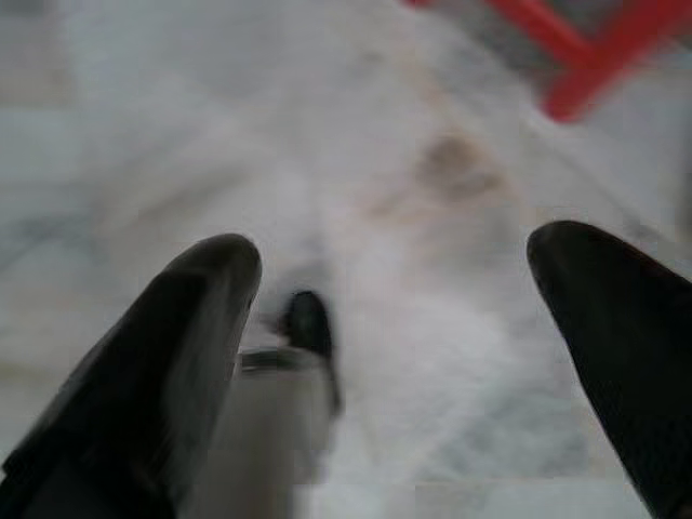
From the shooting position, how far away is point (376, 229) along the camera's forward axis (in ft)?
2.07

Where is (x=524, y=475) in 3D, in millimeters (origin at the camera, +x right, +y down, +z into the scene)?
(249, 308, 606)

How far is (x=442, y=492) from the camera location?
0.60 metres

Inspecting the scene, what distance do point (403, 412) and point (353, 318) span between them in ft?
0.48

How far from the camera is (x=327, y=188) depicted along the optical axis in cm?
63.7

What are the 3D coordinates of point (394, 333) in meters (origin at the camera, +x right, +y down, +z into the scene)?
(0.067, 0.110, 0.614)

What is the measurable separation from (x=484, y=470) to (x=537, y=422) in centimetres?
10.1

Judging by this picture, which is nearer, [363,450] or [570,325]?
[570,325]

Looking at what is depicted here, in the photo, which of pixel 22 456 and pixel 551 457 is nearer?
pixel 22 456

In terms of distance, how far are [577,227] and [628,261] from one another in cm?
2.2

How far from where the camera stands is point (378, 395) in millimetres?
606

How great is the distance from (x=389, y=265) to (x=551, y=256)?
535mm

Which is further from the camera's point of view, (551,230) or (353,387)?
(353,387)

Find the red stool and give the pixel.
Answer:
(562, 43)

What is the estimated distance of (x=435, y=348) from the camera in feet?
2.01

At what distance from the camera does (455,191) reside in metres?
0.64

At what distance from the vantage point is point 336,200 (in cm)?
63.5

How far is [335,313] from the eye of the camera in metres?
0.62
